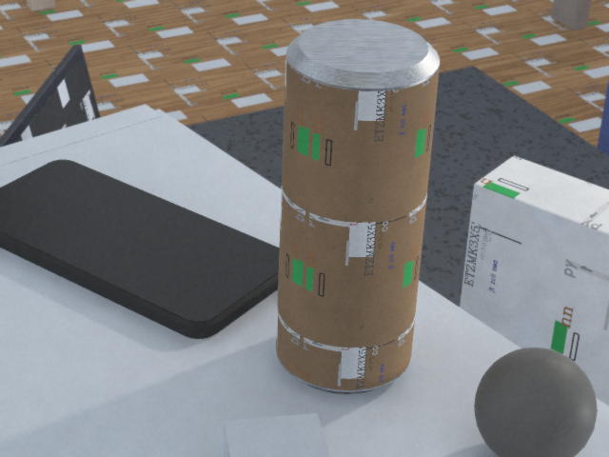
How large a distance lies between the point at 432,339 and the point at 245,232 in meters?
0.110

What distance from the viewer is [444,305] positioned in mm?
576

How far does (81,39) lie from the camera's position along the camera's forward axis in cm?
342.2

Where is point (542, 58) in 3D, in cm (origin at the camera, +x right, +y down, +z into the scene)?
(59.6, -42.5, 343.1)

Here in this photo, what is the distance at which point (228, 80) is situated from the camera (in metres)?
3.252

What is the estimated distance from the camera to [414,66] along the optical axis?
18.05 inches

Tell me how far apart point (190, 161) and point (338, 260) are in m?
0.205

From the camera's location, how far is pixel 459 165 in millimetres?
1552

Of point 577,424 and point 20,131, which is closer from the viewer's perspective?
point 577,424

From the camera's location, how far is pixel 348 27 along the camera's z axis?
0.484 meters

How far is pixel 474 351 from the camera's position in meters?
0.548

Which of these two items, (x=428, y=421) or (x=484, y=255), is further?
(x=484, y=255)

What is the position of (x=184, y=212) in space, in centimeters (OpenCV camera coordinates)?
(-5.4, -0.7, 61.6)

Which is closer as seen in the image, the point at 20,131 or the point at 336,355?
the point at 336,355

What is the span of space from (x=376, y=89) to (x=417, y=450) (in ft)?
0.442

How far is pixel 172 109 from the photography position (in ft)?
10.196

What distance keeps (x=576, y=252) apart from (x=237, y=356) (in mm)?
404
